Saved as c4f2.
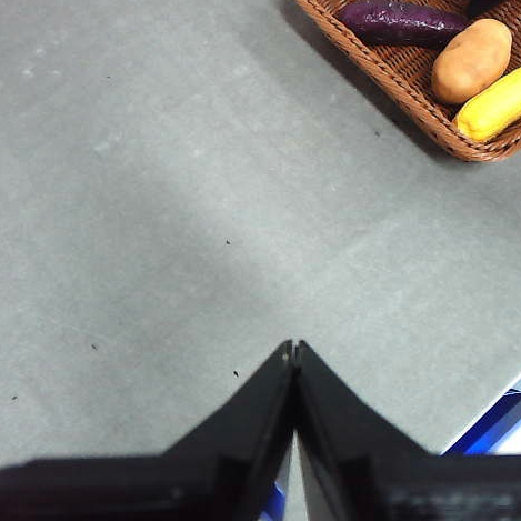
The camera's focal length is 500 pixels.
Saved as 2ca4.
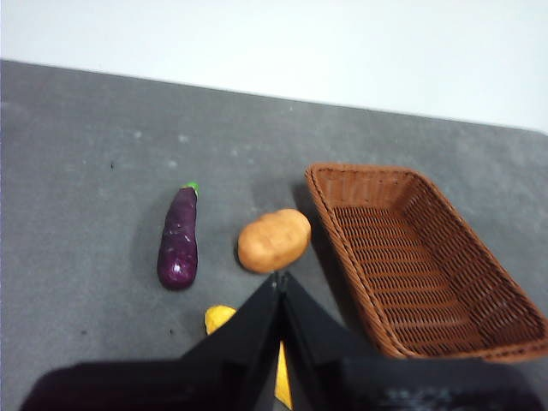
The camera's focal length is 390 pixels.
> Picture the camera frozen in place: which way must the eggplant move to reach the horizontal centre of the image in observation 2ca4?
right
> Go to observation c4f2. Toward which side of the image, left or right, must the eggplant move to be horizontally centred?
left
